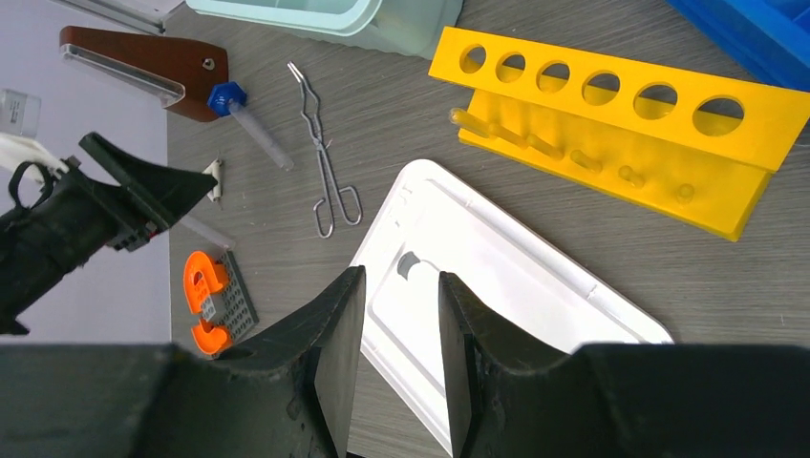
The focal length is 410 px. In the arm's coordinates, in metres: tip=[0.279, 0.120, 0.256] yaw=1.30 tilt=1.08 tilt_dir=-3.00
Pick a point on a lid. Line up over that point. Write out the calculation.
Lid: pixel (439, 229)
Spot straight below the gripper: (573, 266)
Error right in the picture ≈ -0.131 m
Error up in the picture ≈ 0.034 m
Picture right, in the arm's axes = (cos(yaw), sin(yaw)) = (cos(1.30), sin(1.30)) = (0.267, 0.964)
Picture up, in the arm's axes = (-sin(yaw), cos(yaw)) = (-0.964, 0.267)
Move = error right × picture right + error up × picture up = -0.131 × (0.267, 0.964) + 0.034 × (-0.964, 0.267) = (-0.068, -0.117) m
Goal = tip + move = (0.279, 0.120) + (-0.068, -0.117) = (0.211, 0.003) m
Distance to move = √((-0.068)² + (-0.117)²) = 0.135 m
Lined up to begin with (within 0.02 m)? 0.135 ≥ 0.02, so no
